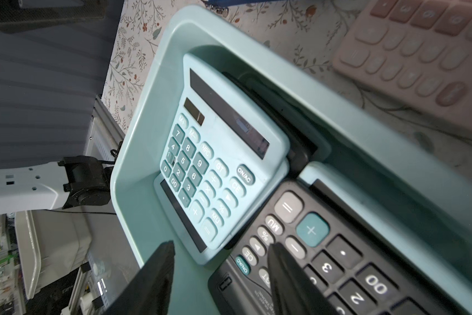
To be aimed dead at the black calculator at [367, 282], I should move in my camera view down.
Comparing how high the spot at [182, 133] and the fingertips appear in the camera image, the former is higher.
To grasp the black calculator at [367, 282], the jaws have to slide right.
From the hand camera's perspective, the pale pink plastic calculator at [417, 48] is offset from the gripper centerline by 86 mm up.
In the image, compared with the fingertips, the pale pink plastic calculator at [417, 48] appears higher.
